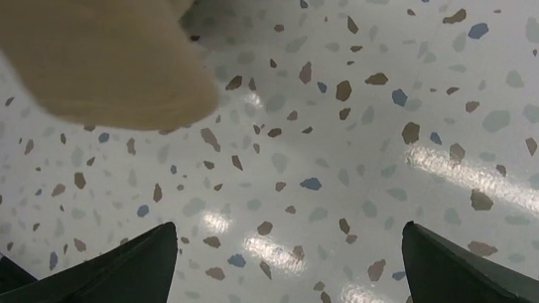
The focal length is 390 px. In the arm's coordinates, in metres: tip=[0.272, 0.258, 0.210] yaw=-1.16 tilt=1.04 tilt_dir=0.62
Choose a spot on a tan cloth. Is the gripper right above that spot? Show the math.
Tan cloth: pixel (81, 16)
Where the gripper would land: (367, 235)
Error right in the picture ≈ -0.098 m
Error up in the picture ≈ 0.101 m
Picture right, in the arm's axes = (cos(yaw), sin(yaw)) = (cos(-1.16), sin(-1.16)) = (0.399, -0.917)
Picture up, in the arm's axes = (-sin(yaw), cos(yaw)) = (0.917, 0.399)
Move = error right × picture right + error up × picture up = -0.098 × (0.399, -0.917) + 0.101 × (0.917, 0.399) = (0.054, 0.130) m
Target = tip + move = (0.272, 0.258) + (0.054, 0.130) = (0.326, 0.388) m
Distance to move = √(0.054² + 0.130²) = 0.141 m
Lined up (within 0.02 m)? 0.141 ≥ 0.02, so no
